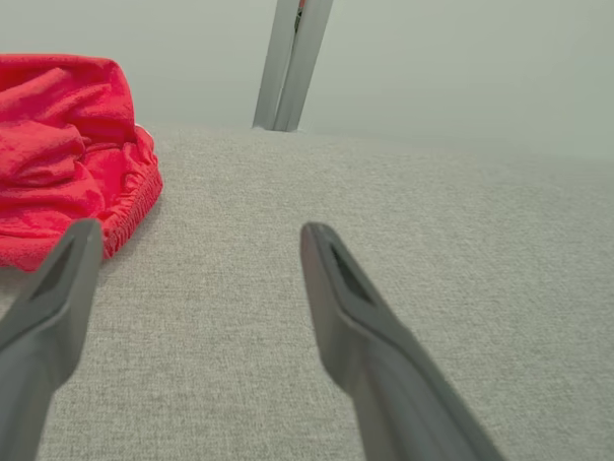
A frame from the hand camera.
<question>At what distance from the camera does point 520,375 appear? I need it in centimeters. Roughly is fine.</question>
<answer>28 cm.</answer>
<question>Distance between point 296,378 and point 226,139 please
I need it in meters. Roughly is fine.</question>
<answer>0.26 m.</answer>
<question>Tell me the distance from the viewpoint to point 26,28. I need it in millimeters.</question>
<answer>599 mm.</answer>
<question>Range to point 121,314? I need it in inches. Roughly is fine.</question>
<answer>9 in.</answer>
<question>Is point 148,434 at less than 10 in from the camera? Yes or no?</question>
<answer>Yes.</answer>
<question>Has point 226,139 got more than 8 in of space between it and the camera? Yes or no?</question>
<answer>Yes.</answer>
